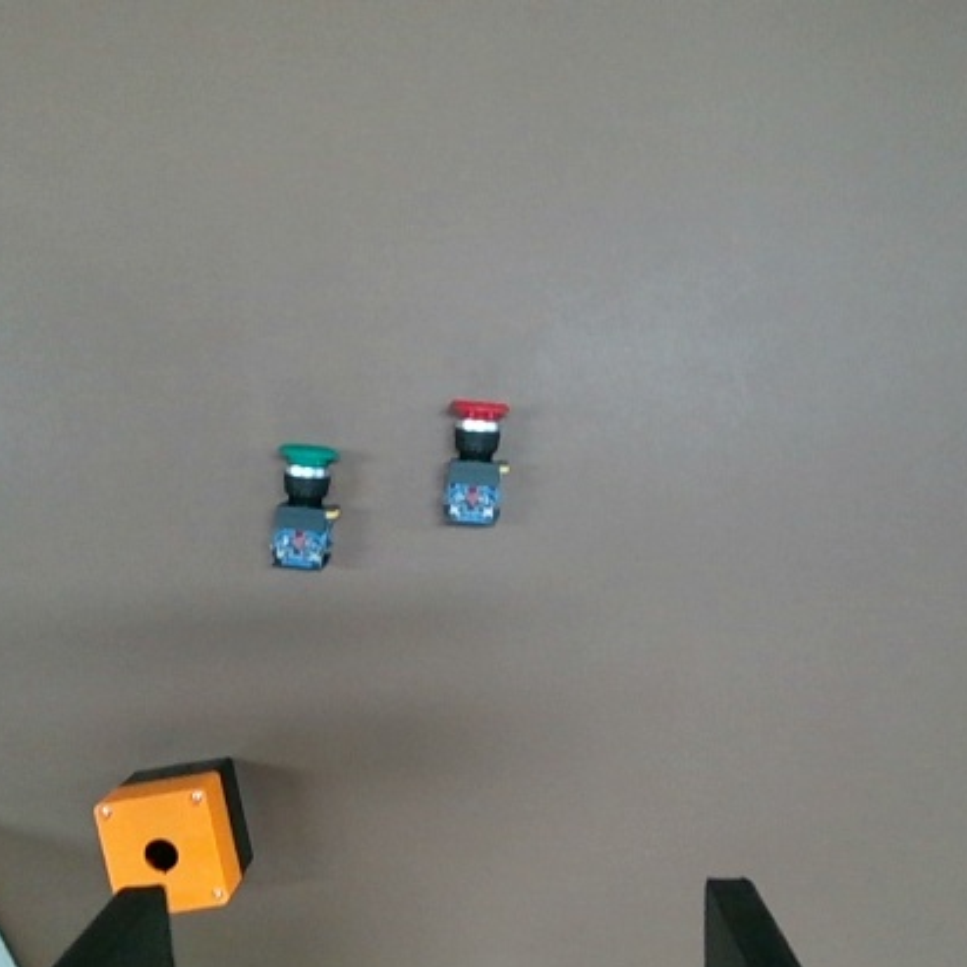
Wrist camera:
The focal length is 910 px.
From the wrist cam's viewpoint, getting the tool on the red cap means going up.
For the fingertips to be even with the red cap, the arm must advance 16.9 inches.
